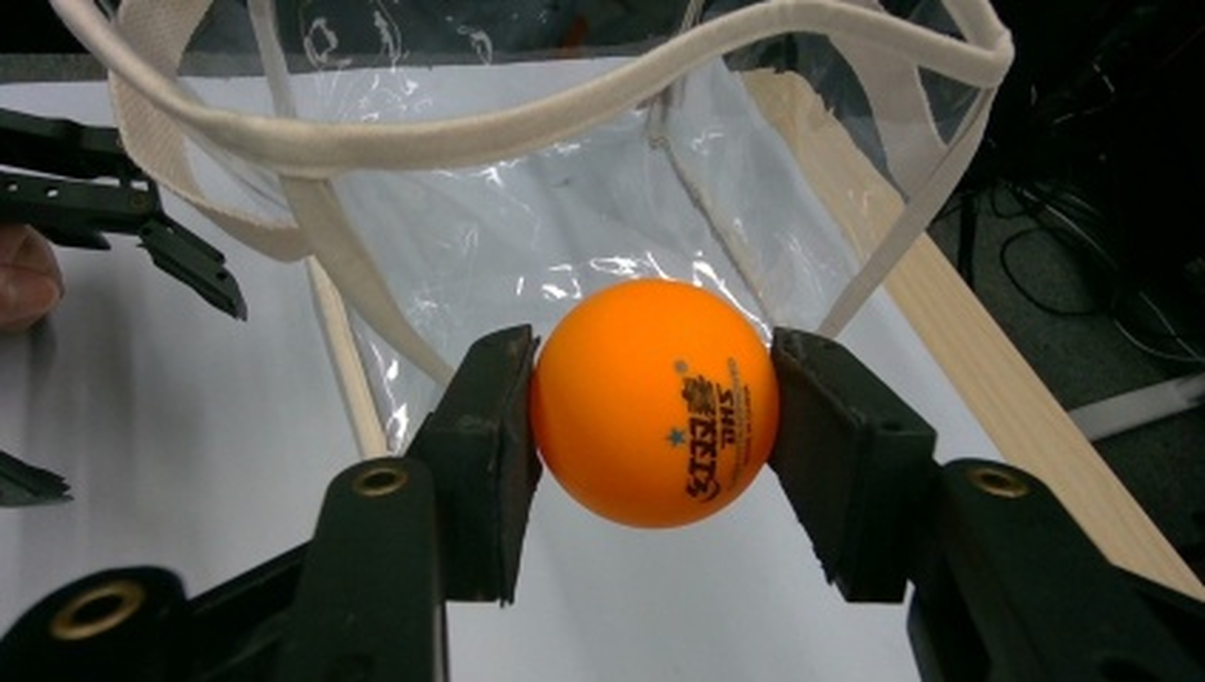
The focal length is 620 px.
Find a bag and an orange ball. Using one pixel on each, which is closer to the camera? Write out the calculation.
Bag: at (507, 154), depth ≈ 13.1 cm
Orange ball: at (655, 385), depth ≈ 8.0 cm
Compare the depths: 8.0 < 13.1
Closer to the camera: orange ball
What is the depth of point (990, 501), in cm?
6.3
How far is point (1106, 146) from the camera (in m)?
1.606
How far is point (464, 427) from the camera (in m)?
0.071
